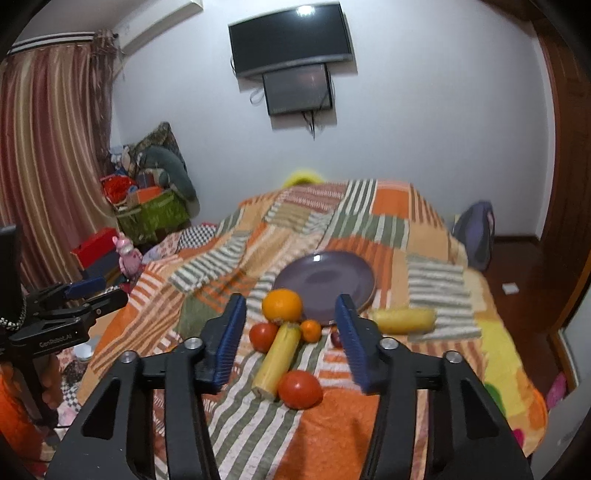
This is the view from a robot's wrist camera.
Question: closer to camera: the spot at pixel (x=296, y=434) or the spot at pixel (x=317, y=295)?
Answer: Of the spot at pixel (x=296, y=434) and the spot at pixel (x=317, y=295), the shallower in depth is the spot at pixel (x=296, y=434).

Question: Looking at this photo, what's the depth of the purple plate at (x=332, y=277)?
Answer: The range from the camera to the purple plate at (x=332, y=277) is 436 millimeters.

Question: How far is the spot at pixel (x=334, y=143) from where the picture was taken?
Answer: Seen from the camera, the spot at pixel (x=334, y=143) lies at a depth of 1298 millimeters.

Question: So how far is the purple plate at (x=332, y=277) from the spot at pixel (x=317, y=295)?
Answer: distance from the purple plate at (x=332, y=277) to the spot at pixel (x=317, y=295) is roughly 56 millimeters

